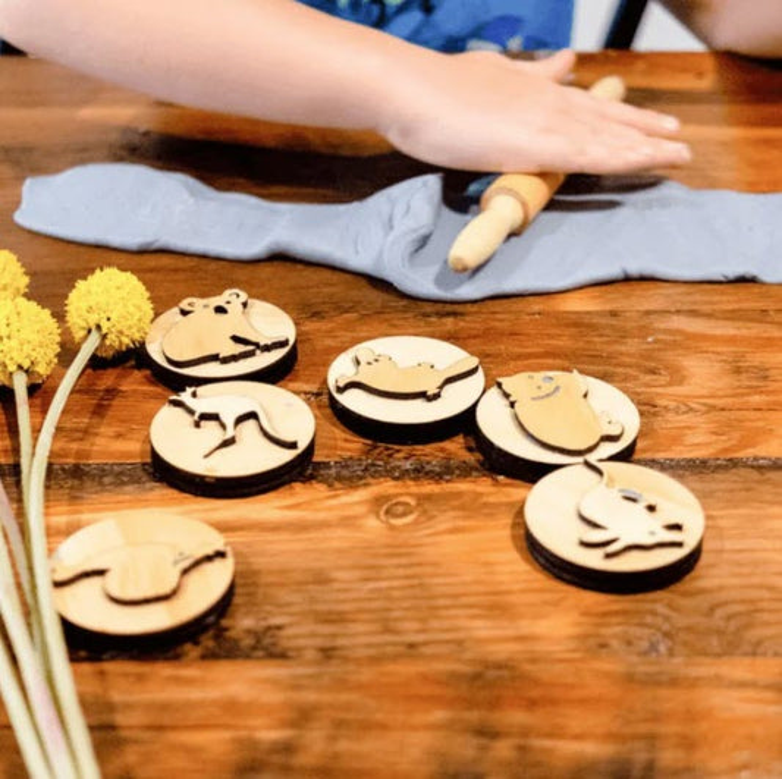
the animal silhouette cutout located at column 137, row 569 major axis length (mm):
66
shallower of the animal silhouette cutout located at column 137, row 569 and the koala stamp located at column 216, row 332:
animal silhouette cutout
